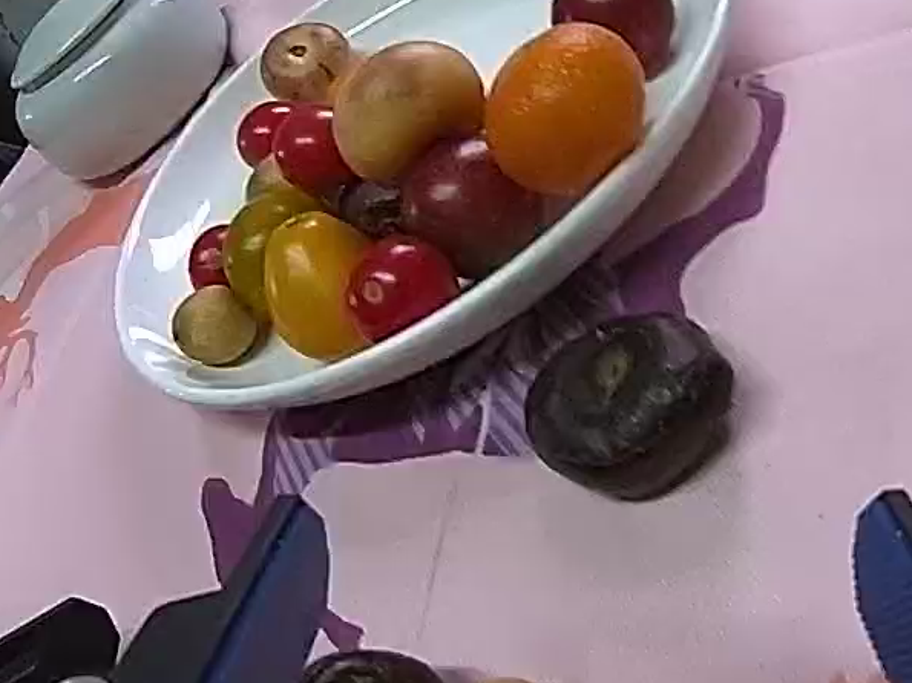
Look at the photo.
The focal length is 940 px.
Q: Does the orange near (567, 107) come in wider than 20 millimetres?
A: Yep
Q: quick one: in the image, would the pale lidded jar go down or up to get to the dark wrinkled fruit near (629, 406)?
A: down
Q: Looking at this image, is the tan round fruit near (406, 107) placed to the right or the left of the orange near (567, 107)?
A: left
Q: If the pale lidded jar were picked up and set down at the orange near (567, 107), which way would it have moved across the image: left or right?
A: right
